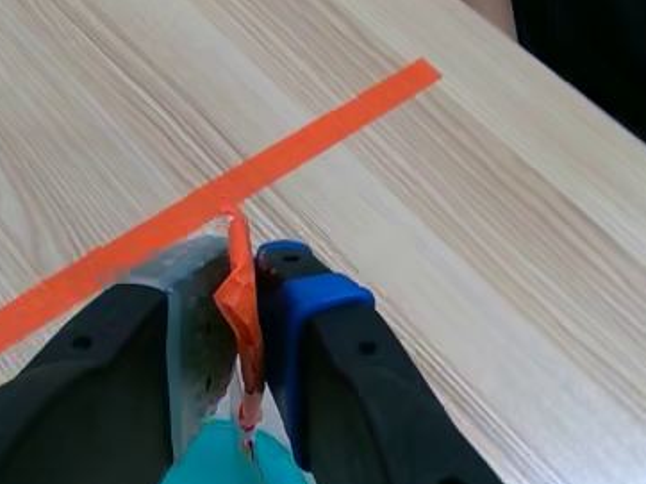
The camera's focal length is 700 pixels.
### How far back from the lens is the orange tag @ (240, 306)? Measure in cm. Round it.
11 centimeters

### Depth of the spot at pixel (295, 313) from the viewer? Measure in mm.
100 millimeters

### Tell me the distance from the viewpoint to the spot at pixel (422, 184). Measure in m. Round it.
0.39 meters

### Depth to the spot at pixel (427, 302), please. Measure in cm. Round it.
35 centimeters

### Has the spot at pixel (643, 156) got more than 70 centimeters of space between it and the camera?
no

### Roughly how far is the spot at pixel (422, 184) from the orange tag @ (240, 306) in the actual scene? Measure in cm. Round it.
29 centimeters

